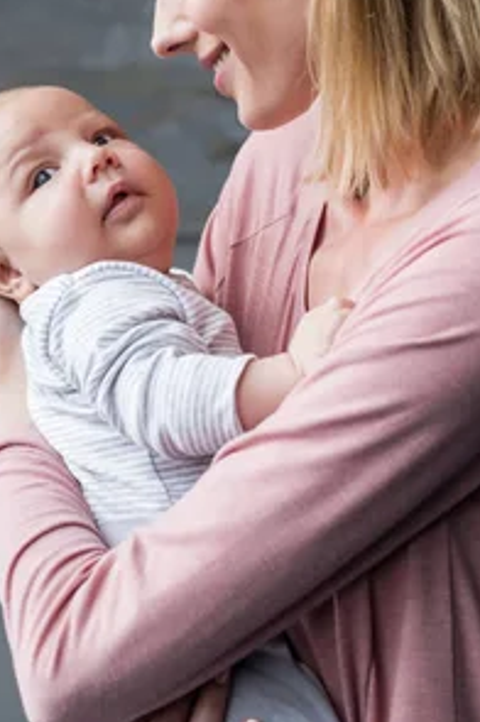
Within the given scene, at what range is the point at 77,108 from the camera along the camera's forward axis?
5.28 feet

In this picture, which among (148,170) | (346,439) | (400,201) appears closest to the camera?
(346,439)

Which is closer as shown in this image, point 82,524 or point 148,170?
point 82,524

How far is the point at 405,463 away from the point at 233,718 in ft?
0.83

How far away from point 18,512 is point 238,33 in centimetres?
39

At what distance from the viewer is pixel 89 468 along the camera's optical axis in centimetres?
140

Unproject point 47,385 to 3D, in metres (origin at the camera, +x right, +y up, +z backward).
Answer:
(-0.16, -0.02, -1.43)

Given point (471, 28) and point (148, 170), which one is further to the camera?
point (148, 170)

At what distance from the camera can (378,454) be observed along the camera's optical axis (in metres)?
1.11

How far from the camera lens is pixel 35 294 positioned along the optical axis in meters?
1.47

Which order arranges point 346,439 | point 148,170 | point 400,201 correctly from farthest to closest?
point 148,170 → point 400,201 → point 346,439

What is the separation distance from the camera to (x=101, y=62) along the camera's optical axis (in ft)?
13.3

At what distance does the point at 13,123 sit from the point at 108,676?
1.97 feet

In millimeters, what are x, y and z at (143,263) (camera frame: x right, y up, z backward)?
(-87, 88, -1560)

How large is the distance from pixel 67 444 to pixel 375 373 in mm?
380

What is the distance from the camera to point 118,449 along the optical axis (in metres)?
1.39

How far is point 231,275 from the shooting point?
1.54 meters

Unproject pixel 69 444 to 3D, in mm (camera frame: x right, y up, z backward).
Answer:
(-138, -68, -1410)

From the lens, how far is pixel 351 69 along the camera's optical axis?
1.24 m

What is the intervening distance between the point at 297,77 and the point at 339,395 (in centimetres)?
32

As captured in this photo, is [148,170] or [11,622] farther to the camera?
[148,170]

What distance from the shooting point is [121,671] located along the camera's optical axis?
45.7 inches

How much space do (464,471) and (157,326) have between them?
349 mm
